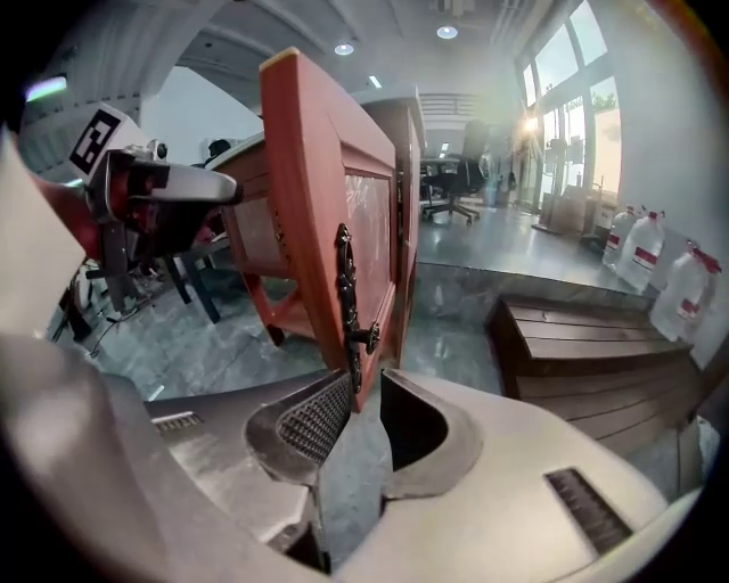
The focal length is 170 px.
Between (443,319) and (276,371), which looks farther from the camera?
(443,319)

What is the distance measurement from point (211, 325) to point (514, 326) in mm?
1571

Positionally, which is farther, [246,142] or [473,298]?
[473,298]

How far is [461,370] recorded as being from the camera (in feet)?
1.88

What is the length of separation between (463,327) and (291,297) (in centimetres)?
85.2

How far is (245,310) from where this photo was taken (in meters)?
0.98

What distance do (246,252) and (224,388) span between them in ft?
1.89

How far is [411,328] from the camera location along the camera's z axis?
78.7 centimetres

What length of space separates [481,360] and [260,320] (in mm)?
1122

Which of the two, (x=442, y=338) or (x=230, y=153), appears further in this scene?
(x=442, y=338)

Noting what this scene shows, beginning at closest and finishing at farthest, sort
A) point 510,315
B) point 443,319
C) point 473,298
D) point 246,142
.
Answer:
point 246,142
point 510,315
point 473,298
point 443,319

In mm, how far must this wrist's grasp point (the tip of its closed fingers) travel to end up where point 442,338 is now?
730

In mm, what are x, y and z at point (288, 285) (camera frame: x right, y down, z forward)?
(-502, 7, 1063)

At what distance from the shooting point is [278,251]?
17.26 inches

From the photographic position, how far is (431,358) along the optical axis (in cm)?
64.6

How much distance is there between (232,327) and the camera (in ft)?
2.78

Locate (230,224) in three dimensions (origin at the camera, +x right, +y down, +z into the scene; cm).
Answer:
(-43.4, -19.1, 45.3)

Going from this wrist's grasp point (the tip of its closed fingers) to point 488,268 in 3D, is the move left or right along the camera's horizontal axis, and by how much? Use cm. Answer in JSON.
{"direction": "right", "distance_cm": 52.3}

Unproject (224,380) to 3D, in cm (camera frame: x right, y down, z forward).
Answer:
(-60.9, 41.9, 56.1)

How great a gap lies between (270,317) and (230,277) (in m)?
0.64

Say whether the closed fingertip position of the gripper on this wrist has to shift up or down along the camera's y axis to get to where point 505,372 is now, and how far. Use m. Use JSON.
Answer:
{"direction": "down", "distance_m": 0.283}

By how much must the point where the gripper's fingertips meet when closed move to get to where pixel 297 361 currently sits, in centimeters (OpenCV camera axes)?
(-27.8, 27.2, 55.1)

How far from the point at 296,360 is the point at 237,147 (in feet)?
2.46

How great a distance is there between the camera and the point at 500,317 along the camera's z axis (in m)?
0.62

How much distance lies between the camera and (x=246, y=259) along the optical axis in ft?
1.67

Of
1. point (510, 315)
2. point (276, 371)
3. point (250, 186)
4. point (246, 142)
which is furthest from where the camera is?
point (276, 371)

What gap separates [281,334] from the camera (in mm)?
750
